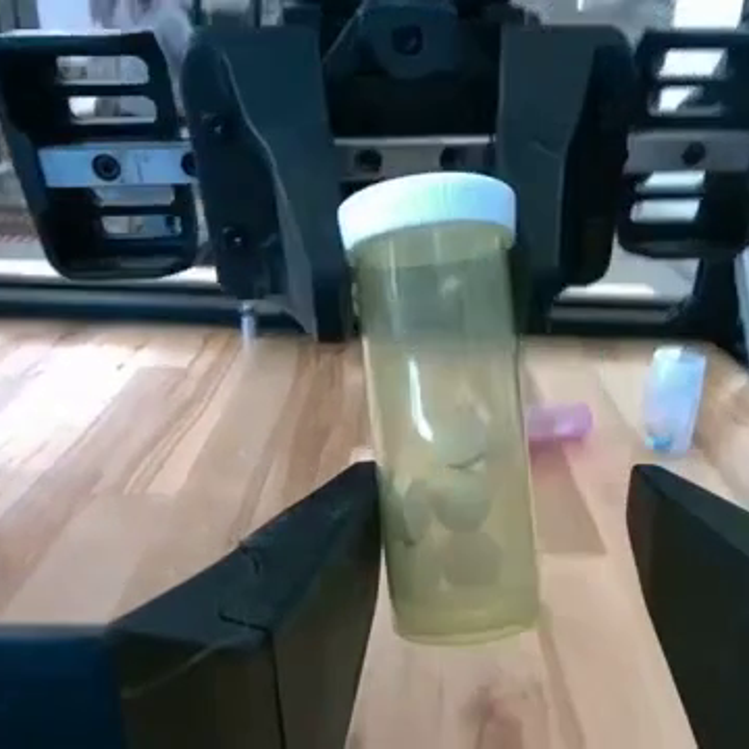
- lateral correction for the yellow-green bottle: left 1 cm
